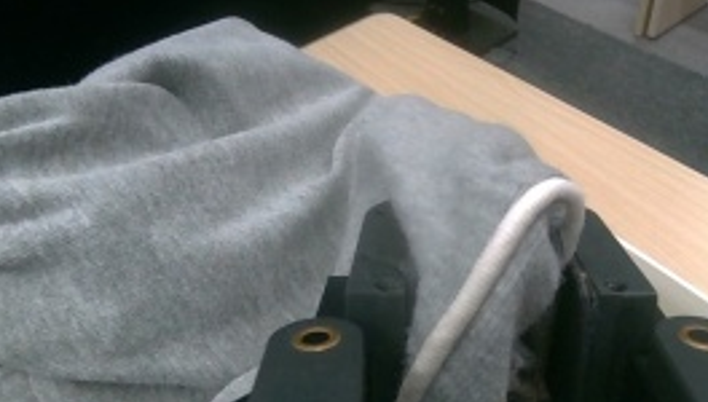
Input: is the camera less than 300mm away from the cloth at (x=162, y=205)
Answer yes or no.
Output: yes
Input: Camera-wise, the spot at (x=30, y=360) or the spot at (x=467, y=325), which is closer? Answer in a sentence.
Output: Of the spot at (x=30, y=360) and the spot at (x=467, y=325), nearest the camera position is the spot at (x=467, y=325).
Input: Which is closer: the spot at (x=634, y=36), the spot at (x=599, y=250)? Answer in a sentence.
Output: Out of the spot at (x=634, y=36) and the spot at (x=599, y=250), closest to the camera is the spot at (x=599, y=250).
